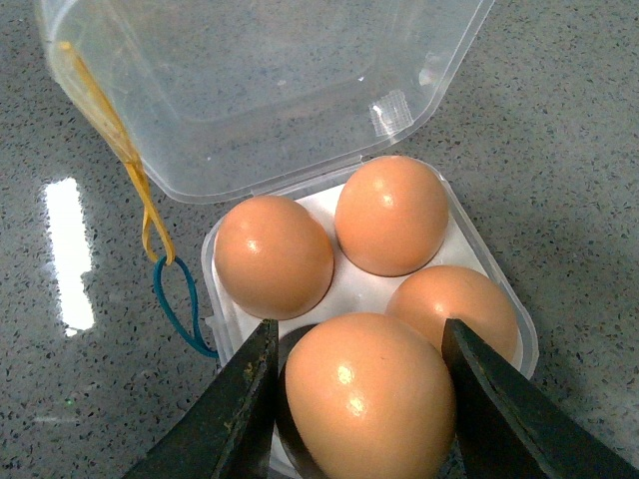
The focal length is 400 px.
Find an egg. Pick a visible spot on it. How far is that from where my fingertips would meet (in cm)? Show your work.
Where the fingertips would meet: at (351, 333), depth ≈ 10.0 cm
Egg: at (272, 249), depth ≈ 12.7 cm
Ahead = object depth - fingertip depth = 12.7 - 10.0 = 2.7 cm
Right of the fingertips ≈ -2.3 cm
Down from the fingertips ≈ -2.1 cm
Total distance = √(ahead² + right² + down²) = √(2.7² + (-2.3)² + (-2.1)²) = 4.1 cm
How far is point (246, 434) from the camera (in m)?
0.070
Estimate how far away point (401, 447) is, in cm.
7.4
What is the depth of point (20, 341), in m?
0.177
